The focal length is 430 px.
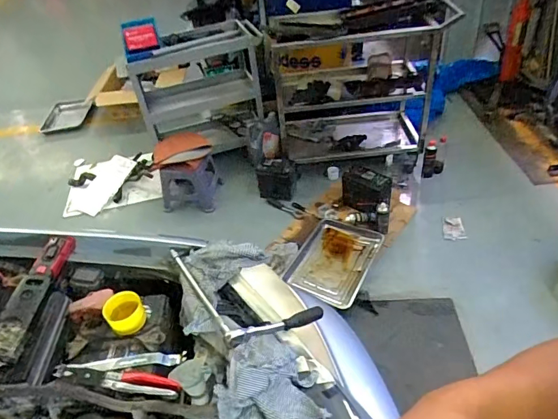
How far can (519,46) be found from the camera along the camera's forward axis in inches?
82.22

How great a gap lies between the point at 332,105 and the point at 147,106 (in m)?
1.226

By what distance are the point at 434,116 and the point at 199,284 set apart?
5.768 feet

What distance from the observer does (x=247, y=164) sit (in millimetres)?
2418

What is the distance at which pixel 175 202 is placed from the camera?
7.663ft

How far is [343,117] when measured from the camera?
227.5 centimetres

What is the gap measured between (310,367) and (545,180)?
1.799 m

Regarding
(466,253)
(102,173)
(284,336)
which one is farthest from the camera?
(102,173)

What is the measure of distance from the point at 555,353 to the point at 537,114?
88.19 inches

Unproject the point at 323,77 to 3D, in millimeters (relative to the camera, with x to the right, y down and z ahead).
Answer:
(209, -614, 1998)

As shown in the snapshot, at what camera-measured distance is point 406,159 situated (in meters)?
2.146

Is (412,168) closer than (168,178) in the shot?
Yes

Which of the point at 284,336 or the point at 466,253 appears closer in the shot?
the point at 284,336

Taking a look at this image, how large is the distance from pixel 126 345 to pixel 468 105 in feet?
6.856

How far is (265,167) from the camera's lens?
2440 millimetres

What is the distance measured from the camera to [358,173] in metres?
2.089

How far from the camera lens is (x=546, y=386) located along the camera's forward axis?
12.84 inches

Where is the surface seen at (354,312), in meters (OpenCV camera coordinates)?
(0.302, 0.413, 1.721)

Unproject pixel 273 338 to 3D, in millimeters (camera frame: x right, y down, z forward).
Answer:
(-11, 239, 794)

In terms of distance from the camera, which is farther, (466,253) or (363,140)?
(363,140)

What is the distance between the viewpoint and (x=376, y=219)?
6.659 feet

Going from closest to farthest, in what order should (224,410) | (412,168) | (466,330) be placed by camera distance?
(224,410)
(466,330)
(412,168)

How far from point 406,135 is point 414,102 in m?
0.263
